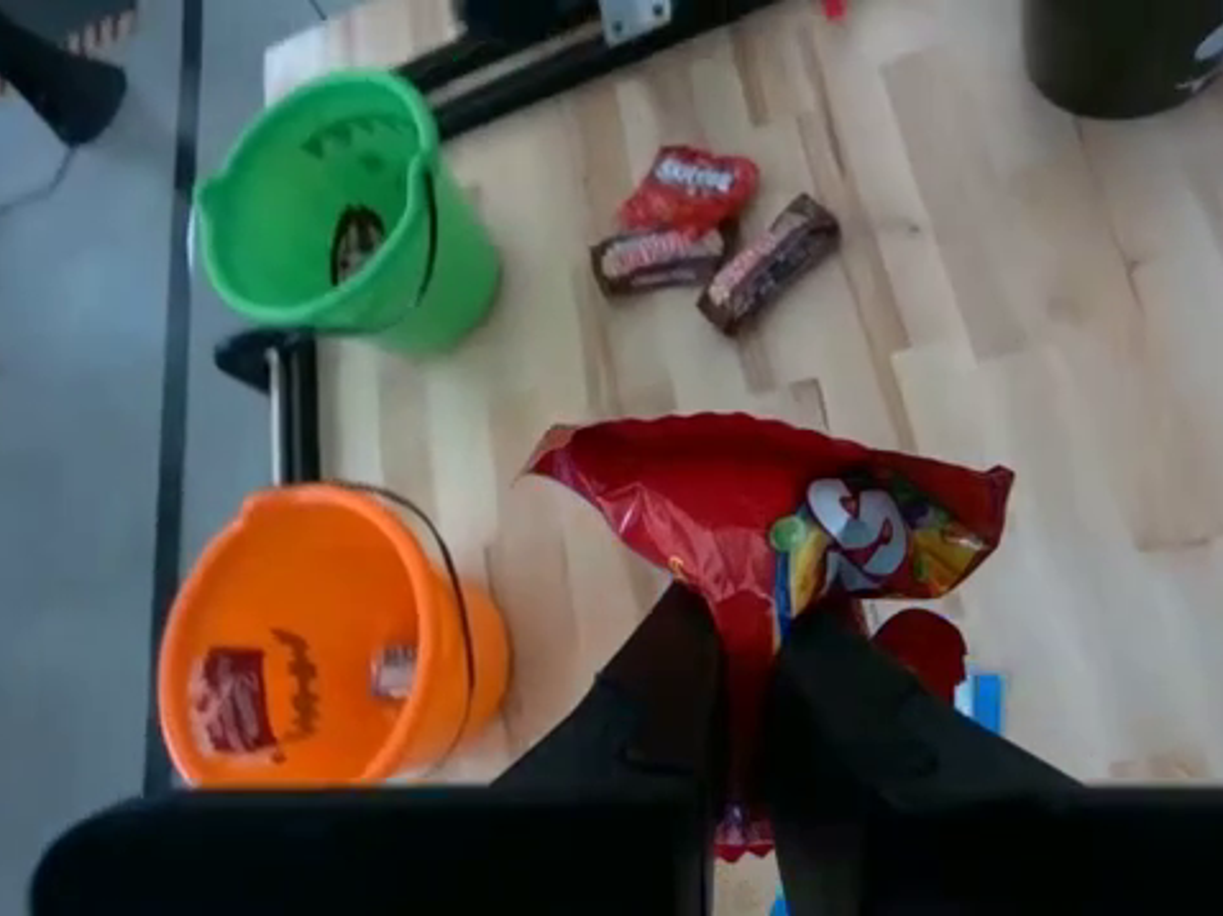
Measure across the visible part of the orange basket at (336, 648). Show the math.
Actual size ≈ 17.7 cm
Opposite edges: (165, 638), (503, 630)
Size in pixels = √((503 − 165)² + (638 − 630)²) = 338 px
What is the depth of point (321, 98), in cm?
51.7
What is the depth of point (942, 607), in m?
0.434
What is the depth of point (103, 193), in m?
2.150
